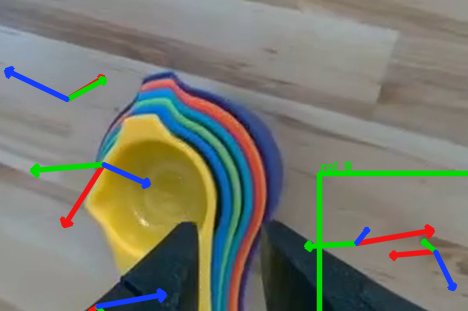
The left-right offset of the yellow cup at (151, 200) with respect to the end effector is 1.1 inches to the left.
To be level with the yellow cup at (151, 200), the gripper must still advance 3.4 inches.
